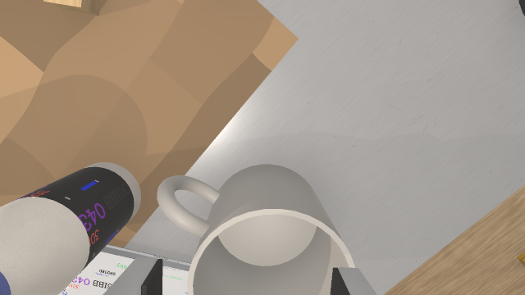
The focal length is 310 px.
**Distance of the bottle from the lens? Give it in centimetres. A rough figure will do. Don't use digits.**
fifteen centimetres

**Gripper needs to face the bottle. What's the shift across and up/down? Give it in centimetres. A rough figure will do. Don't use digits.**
left nine centimetres, then up two centimetres

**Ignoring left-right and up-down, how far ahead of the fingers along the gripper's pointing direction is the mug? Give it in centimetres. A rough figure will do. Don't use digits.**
twelve centimetres

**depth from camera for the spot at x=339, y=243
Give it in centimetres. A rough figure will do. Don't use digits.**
sixteen centimetres

